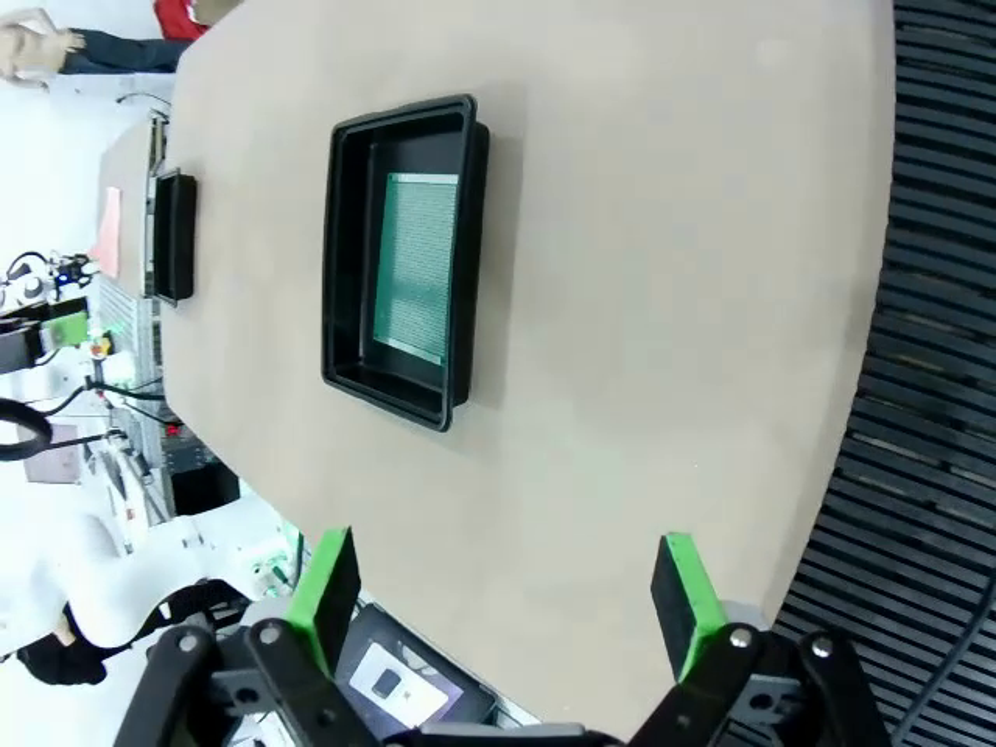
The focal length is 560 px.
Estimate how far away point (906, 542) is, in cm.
16.6
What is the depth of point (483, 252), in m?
0.320
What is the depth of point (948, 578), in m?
0.154
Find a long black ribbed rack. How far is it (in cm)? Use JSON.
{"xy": [897, 564], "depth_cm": 16.7}
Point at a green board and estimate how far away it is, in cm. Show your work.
Location: (420, 201)
Endpoints: (408, 351), (421, 174)
Size in the image = sqrt((421 - 408)**2 + (351 - 174)**2) = 177 px
Actual size ~ 11.9 cm
Distance = focal length * actual size / size in the image = 560 * 11.9 / 177 = 37.6 cm
